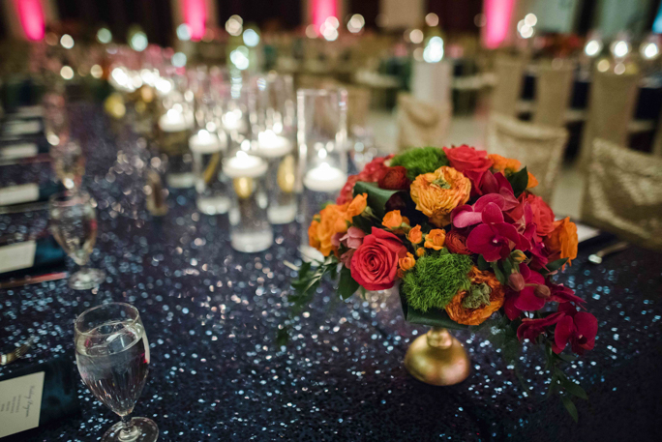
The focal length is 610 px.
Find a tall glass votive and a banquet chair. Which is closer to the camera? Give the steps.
Tall glass votive: pixel (320, 155), depth: about 111.0 cm
Banquet chair: pixel (624, 193), depth: about 141.3 cm
Depths: 111.0 < 141.3
Answer: tall glass votive
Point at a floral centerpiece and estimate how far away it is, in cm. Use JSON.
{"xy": [458, 250], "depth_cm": 70.8}
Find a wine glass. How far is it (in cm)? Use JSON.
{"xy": [76, 234], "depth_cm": 97.7}
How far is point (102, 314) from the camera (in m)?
0.762
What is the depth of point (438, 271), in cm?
70.5
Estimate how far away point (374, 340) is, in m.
0.888
